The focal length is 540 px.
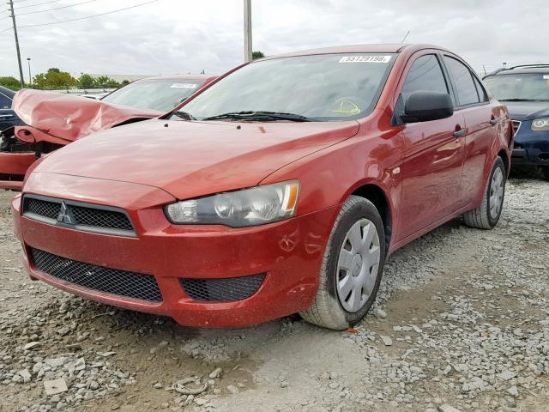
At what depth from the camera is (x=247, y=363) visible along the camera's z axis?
254 centimetres

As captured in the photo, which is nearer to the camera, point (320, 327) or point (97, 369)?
point (97, 369)

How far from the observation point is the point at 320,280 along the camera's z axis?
8.30 feet

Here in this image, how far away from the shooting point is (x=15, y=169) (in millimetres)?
4871

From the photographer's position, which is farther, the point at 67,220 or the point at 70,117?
the point at 70,117

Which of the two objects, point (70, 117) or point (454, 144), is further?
point (70, 117)

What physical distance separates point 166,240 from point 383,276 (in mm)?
1907

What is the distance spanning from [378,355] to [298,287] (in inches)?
22.0

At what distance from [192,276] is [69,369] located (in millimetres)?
759

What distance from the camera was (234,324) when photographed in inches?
91.5

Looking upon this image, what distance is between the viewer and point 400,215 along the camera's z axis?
3.20 m

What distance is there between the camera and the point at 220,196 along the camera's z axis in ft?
7.42

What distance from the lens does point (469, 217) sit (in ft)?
15.9

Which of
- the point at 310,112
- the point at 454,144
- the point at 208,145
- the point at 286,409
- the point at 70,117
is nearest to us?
the point at 286,409

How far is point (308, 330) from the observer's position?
2.86 meters

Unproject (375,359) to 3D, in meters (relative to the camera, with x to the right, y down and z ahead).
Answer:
(0.48, 0.73, 2.58)

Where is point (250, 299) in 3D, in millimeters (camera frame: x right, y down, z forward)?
(-104, 397, 2305)

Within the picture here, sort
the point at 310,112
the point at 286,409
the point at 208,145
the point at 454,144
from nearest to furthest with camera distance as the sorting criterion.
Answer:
the point at 286,409 < the point at 208,145 < the point at 310,112 < the point at 454,144

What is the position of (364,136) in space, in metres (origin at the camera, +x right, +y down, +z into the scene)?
(0.48, -0.37, 2.90)

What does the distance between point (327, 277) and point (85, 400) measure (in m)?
1.17

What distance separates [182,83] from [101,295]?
14.6ft

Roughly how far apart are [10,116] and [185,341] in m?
7.65

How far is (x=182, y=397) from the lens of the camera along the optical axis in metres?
2.26
